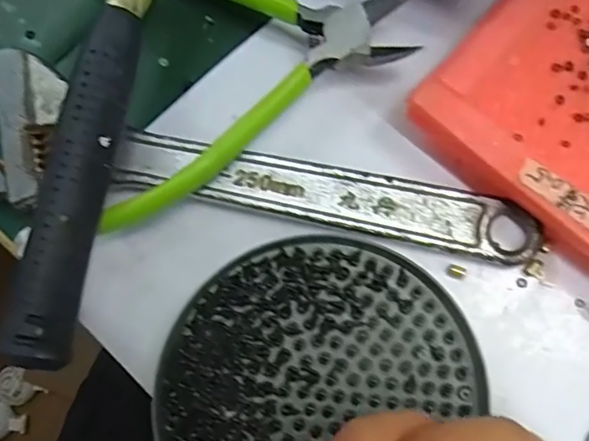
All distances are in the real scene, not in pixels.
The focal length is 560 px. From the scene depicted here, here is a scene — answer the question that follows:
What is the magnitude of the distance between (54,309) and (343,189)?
0.371ft

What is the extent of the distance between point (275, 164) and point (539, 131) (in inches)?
4.04

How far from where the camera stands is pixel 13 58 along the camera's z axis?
0.227 m

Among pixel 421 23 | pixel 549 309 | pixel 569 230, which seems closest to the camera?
pixel 569 230

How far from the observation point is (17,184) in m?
0.224

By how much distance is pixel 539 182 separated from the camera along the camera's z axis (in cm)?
19.6

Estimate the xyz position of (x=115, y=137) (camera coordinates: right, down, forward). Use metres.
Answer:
(-0.066, -0.031, 0.211)

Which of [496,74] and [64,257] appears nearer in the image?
[64,257]

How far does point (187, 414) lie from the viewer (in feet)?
0.638

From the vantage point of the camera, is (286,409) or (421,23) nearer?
(286,409)

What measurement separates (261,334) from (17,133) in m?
0.124

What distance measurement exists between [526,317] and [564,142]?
6.9 cm

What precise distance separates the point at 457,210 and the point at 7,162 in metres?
0.177

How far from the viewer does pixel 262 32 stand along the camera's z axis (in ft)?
0.817

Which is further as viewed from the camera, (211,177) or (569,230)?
(211,177)

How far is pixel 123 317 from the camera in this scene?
22.1cm

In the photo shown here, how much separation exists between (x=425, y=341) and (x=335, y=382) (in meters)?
0.036

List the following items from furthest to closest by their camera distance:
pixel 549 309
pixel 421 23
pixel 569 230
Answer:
pixel 421 23, pixel 549 309, pixel 569 230

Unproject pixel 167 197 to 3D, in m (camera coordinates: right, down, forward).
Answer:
(-0.047, -0.008, 0.211)

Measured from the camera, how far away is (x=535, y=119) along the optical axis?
21.5 centimetres

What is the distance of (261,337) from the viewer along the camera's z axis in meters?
0.204

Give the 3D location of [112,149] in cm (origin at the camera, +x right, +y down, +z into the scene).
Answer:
(-6.7, -2.6, 21.1)

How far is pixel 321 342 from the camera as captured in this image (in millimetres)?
203
